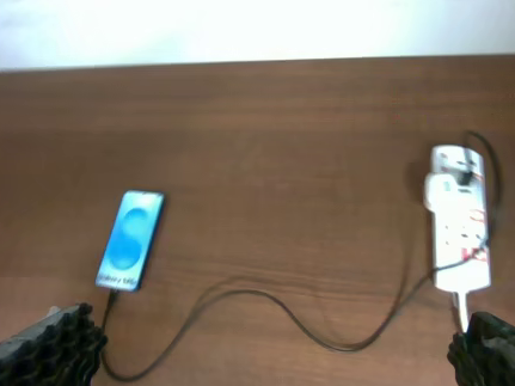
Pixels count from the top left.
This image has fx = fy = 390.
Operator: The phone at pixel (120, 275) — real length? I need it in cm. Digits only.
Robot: 15.7
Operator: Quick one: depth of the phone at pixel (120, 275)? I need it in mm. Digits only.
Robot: 592
